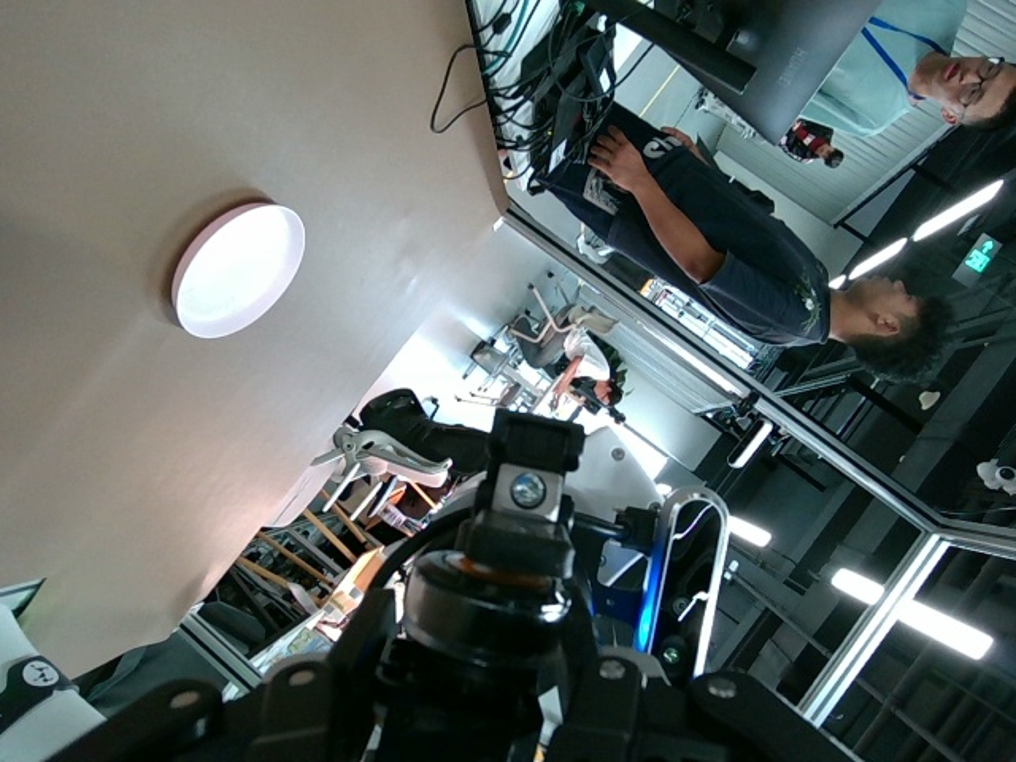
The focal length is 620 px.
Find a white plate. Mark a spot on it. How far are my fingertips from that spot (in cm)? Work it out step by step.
Where the fingertips would meet: pixel (474, 620), depth ~ 16.4 cm
White plate: pixel (238, 269), depth ~ 69.9 cm
Ahead = object depth - fingertip depth = 69.9 - 16.4 = 53.5 cm
Right of the fingertips ~ -30.3 cm
Down from the fingertips ~ -19.8 cm
Straight-line distance = sqrt(ahead**2 + right**2 + down**2) = sqrt(53.5**2 + (-30.3)**2 + (-19.8)**2) = 64.6 cm
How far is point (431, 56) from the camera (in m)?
0.773
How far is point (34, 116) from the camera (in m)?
0.426
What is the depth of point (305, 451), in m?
1.251
